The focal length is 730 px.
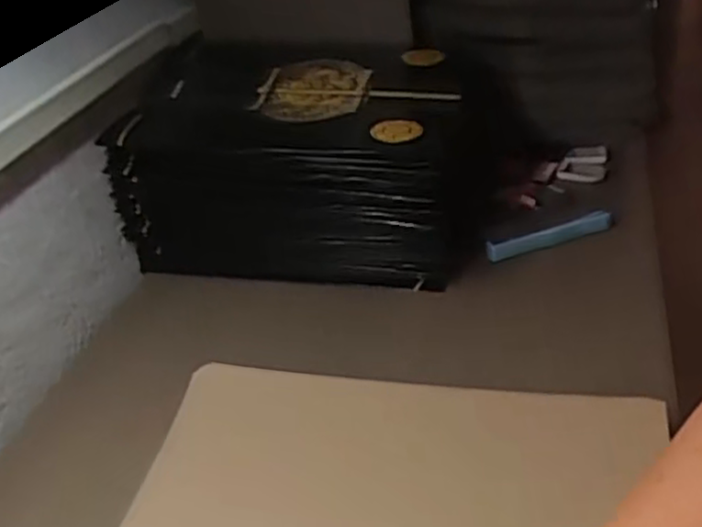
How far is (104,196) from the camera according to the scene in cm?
85.2

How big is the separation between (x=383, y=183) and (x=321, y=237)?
111 millimetres

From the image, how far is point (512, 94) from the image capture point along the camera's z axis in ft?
3.234

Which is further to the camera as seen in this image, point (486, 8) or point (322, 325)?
point (486, 8)

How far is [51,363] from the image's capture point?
2.475 feet

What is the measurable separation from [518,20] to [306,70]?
273mm

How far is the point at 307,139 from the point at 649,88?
1.484ft

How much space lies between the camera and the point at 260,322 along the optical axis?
2.720 ft

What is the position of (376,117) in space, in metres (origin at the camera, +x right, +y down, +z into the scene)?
(0.028, -0.160, 0.803)

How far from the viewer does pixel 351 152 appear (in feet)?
2.435

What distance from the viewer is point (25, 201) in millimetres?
722

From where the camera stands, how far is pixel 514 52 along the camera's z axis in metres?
0.941

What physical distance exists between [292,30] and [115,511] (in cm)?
59.6

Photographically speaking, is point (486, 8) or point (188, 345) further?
point (486, 8)

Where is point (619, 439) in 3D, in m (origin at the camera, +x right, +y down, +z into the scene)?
(0.218, 0.142, 0.591)

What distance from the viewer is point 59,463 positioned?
0.736m

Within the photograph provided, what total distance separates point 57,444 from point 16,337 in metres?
0.119

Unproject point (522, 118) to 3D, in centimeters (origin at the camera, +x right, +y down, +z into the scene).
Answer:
(23.2, -19.6, 98.6)

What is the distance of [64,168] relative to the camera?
779mm

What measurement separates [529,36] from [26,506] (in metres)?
0.784
